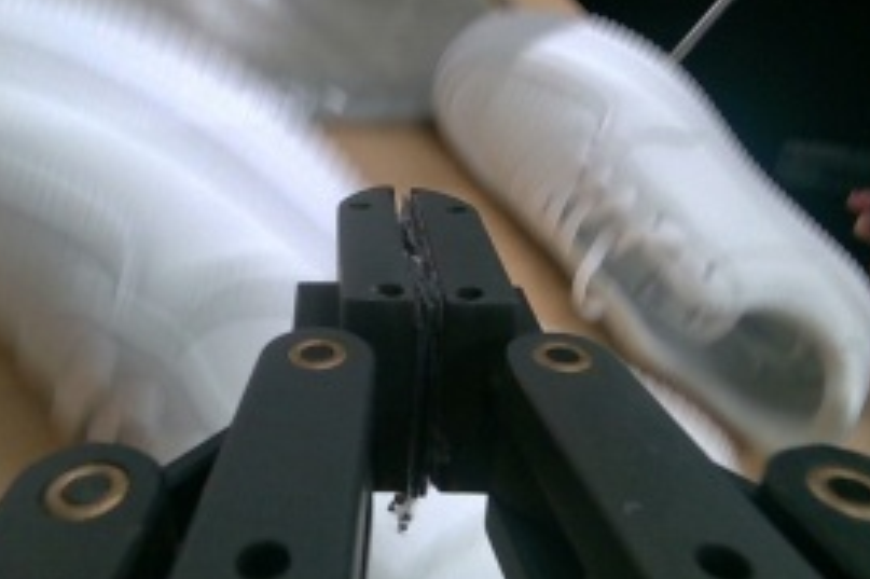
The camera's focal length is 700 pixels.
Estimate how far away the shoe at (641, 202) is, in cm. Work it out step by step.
Physical size ≈ 26.6 cm
Opposite edges: (482, 21), (843, 432)
Size in pixels = √((843 − 482)² + (432 − 21)²) = 547 px
Depth = focal length × physical size / size in pixels = 700 × 26.6 / 547 = 34.0 cm
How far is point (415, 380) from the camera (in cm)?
8.6
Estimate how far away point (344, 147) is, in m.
0.372
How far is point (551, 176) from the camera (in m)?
0.359
